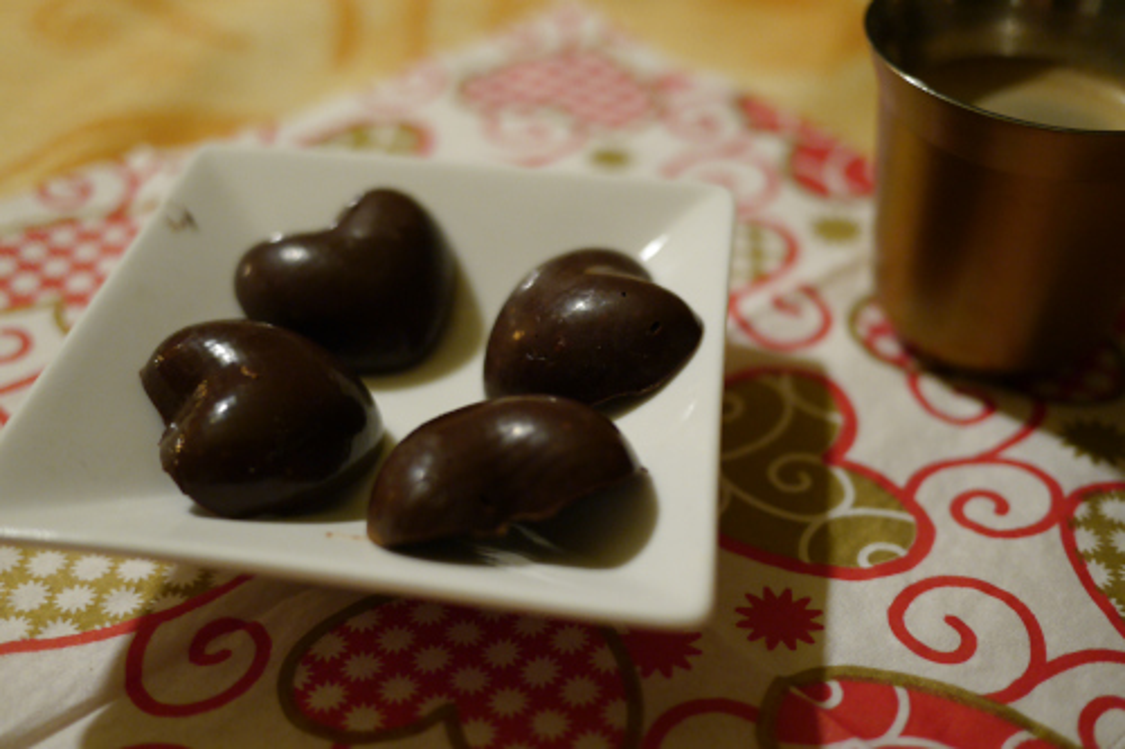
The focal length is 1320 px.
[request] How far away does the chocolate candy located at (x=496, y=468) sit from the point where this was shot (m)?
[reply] The depth is 0.181 m.
